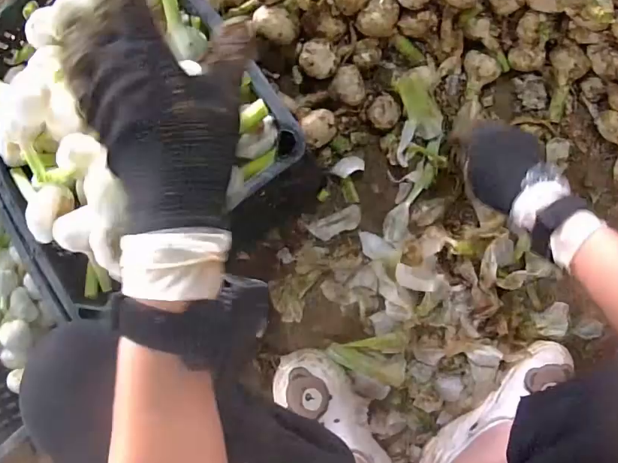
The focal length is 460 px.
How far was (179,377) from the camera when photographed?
0.734ft

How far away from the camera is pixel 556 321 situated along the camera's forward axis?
572mm

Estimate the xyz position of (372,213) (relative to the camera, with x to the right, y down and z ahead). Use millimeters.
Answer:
(84, -25, 611)

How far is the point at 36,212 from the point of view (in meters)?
0.416

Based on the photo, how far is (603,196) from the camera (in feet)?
1.911

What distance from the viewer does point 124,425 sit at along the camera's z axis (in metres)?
0.225

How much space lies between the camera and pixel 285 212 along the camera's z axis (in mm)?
629

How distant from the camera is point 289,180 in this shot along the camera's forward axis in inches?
24.65

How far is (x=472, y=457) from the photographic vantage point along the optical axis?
50.6 centimetres

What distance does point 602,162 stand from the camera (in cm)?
57.3
